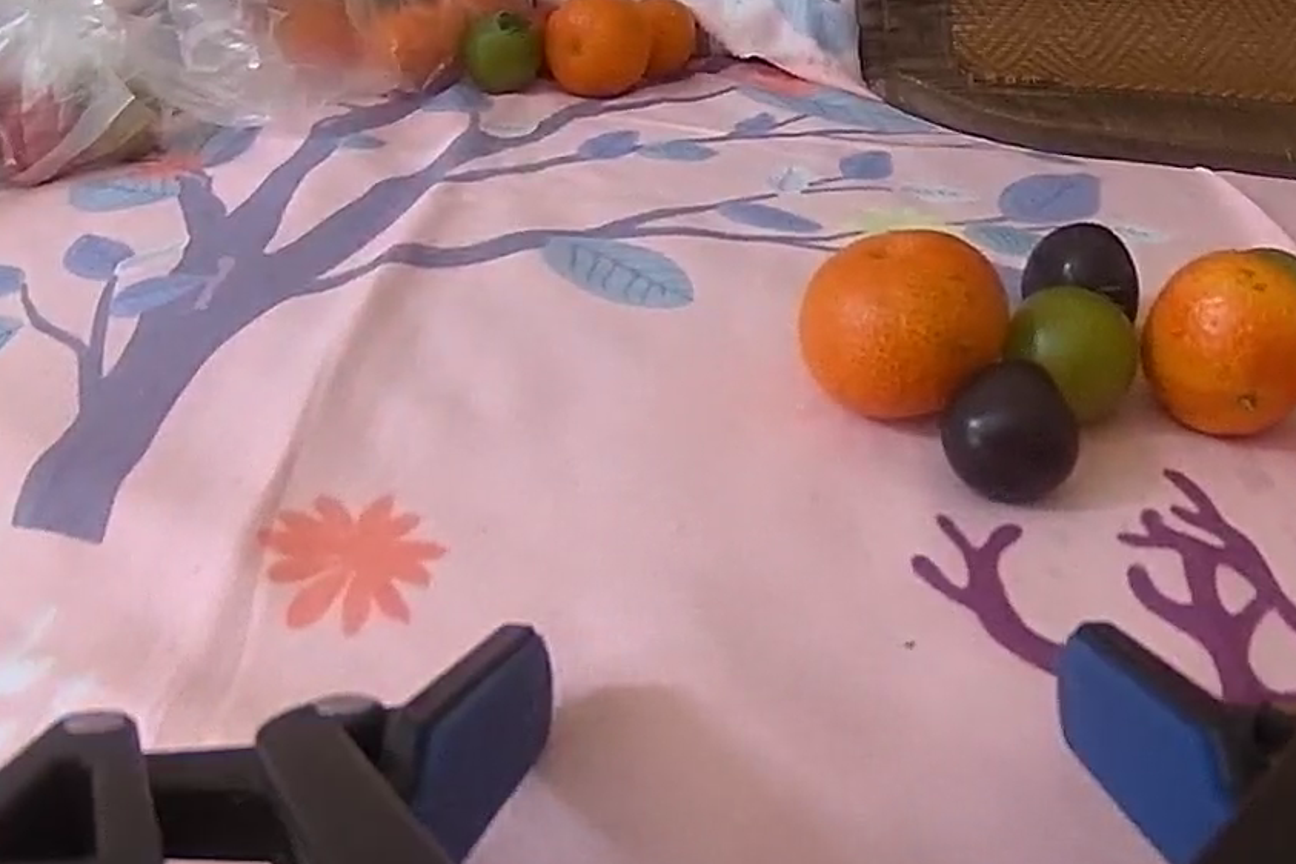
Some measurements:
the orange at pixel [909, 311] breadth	41 millimeters
